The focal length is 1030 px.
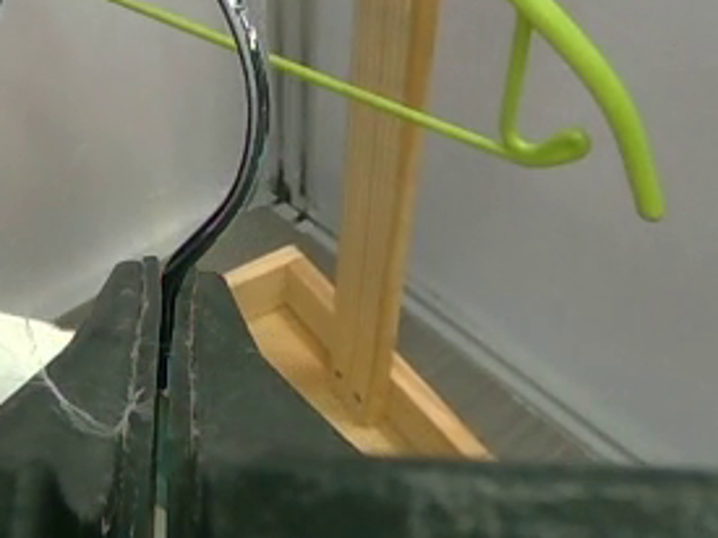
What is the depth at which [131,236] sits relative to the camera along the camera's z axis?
845 millimetres

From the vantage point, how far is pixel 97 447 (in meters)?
0.08

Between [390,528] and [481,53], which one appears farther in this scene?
[481,53]

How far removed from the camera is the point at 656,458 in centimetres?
76.0

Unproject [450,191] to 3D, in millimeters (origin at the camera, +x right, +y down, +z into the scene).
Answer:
(67, -59, 795)

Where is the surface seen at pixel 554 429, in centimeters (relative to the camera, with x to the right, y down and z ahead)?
(13.0, 10.8, 74.8)

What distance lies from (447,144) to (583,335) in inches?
6.48

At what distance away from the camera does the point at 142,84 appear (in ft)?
2.50

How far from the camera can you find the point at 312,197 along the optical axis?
0.92 metres

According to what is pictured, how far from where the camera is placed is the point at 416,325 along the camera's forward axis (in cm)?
81.1

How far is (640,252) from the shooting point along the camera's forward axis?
0.69m

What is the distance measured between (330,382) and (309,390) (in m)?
0.02

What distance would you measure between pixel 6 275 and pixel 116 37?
20.6 centimetres

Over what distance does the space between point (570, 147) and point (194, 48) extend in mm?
489

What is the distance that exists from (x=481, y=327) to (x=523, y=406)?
0.280 ft

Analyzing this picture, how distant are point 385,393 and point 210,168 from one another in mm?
278

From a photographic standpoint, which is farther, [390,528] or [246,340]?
[246,340]

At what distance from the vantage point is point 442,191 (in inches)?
31.50

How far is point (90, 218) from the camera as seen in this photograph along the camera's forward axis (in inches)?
31.38

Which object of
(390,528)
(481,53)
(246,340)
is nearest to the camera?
(390,528)

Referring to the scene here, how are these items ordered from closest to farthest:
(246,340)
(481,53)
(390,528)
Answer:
(390,528), (246,340), (481,53)

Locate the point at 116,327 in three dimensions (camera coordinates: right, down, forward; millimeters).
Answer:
(-27, 7, 114)
